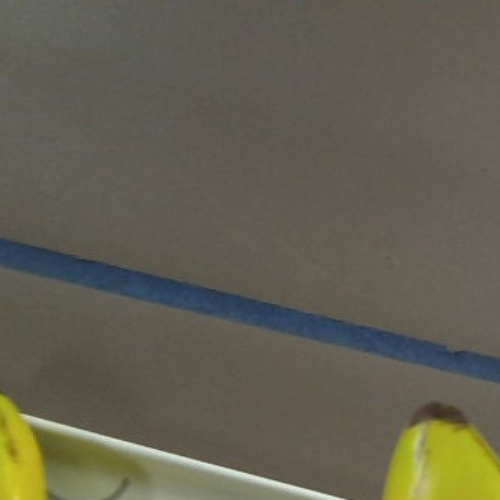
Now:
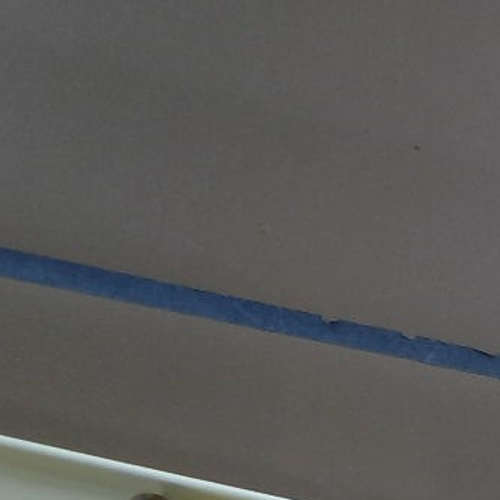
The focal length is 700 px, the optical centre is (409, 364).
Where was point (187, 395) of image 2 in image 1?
[329, 419]
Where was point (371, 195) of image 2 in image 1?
[492, 234]
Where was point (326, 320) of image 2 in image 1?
[452, 351]
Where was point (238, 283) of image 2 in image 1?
[374, 316]
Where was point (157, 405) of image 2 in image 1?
[302, 429]
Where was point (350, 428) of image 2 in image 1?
hidden
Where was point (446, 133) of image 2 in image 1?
out of view
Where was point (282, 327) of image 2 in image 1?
[413, 357]
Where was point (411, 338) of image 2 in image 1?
out of view
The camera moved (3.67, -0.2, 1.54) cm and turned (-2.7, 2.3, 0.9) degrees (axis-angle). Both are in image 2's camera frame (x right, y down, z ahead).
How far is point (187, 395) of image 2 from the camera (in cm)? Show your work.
Match in image 1: (329, 419)
Lens distortion: small
With the camera's turn undone = (329, 419) rotated by (2.7, -2.3, -0.9) degrees = (301, 388)
Shift in x = 301 - 187 = 114 px
Pixels from centre = 301 - 409 = -108 px
Depth = (focal length × move right - pixels from centre × move ahead) / shift = (700 × 3.67 - (-108) × 1.54) / 114 = (2569 - (-166.32)) / 114 = 2735.32 / 114 = 24.0 cm
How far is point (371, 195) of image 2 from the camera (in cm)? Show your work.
Match in image 1: (492, 234)
Lens distortion: small
With the camera's turn undone = (492, 234) rotated by (2.7, -2.3, -0.9) degrees = (462, 199)
Shift in x = 462 - 371 = 91 px
Pixels from centre = 462 - 409 = 53 px
Depth = (focal length × move right - pixels from centre × move ahead) / shift = (700 × 3.67 - 53 × 1.54) / 91 = (2569 - 81.62) / 91 = 2487.38 / 91 = 27.3 cm
